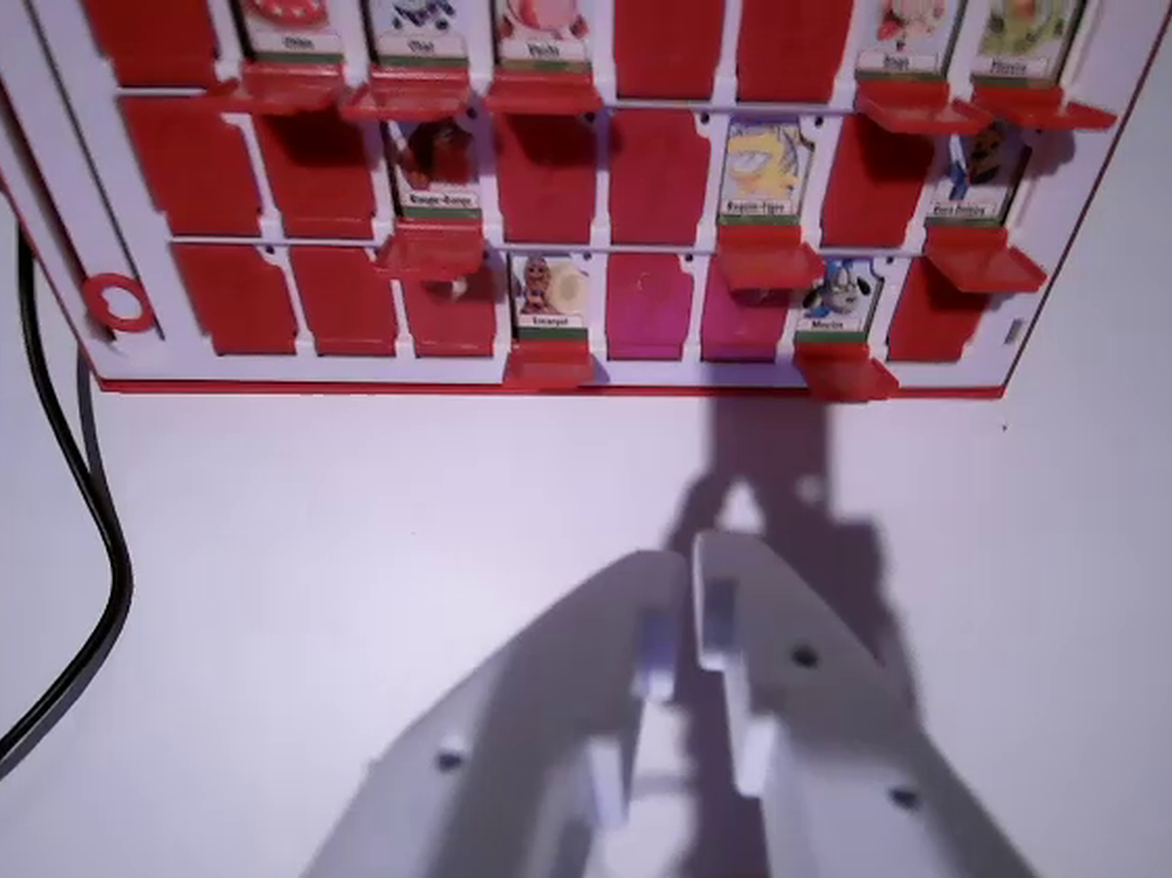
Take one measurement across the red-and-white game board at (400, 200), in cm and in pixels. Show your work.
True size ≈ 31.2 cm
Opposite edges: (13, 200), (1089, 200)
Size in the image = 1089 - 13 = 1076 px
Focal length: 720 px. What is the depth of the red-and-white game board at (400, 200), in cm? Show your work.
Depth = focal length * true size / size in the image = 720 * 31.2 / 1076 = 20.9 cm
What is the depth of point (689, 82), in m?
0.194
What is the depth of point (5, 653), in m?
0.237
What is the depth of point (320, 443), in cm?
25.3
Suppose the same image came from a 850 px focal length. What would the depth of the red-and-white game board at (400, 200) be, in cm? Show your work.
Depth = focal length * true size / size in the image = 850 * 31.2 / 1076 = 24.6 cm
